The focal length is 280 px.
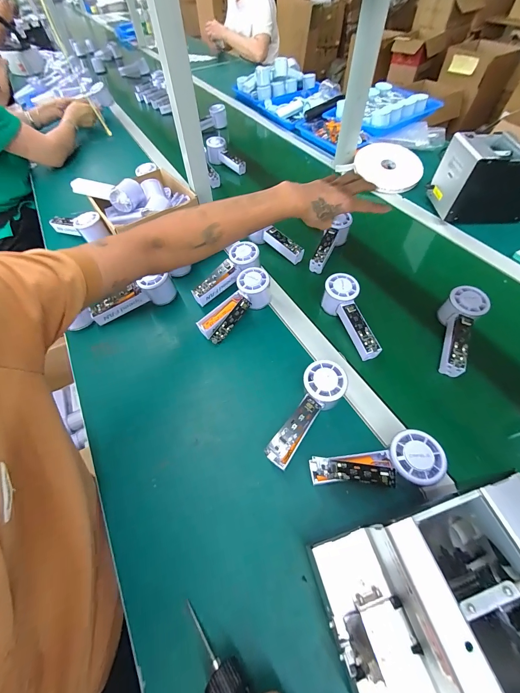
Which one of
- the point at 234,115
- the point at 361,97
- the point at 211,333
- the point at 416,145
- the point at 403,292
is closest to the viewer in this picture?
the point at 211,333

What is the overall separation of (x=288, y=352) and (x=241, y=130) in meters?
1.290

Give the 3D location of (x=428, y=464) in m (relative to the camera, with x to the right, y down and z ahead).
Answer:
(0.184, 0.126, 0.326)

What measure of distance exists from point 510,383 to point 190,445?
1.587ft

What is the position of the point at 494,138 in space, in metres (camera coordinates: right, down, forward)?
(0.522, -0.468, 0.593)

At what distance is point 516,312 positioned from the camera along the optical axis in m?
0.556

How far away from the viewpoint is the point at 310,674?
0.305 metres

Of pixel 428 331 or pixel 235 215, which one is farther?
pixel 428 331

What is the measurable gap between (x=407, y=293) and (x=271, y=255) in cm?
28.9

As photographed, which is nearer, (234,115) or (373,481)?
(373,481)

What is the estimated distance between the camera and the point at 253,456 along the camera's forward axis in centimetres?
39.5

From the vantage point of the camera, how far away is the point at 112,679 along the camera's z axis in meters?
0.381

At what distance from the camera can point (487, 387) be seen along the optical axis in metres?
0.446

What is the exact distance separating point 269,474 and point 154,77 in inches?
69.23

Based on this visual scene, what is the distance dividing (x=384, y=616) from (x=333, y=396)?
7.76 inches

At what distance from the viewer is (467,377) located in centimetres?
45.8

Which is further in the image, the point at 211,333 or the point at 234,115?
the point at 234,115

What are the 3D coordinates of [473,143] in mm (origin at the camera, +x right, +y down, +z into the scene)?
(454, -435, 565)

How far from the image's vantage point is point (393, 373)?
513mm

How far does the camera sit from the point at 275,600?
0.334 metres

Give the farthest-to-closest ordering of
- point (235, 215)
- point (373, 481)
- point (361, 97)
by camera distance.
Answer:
point (361, 97), point (235, 215), point (373, 481)

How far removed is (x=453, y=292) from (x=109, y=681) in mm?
707

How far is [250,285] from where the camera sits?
0.482 metres
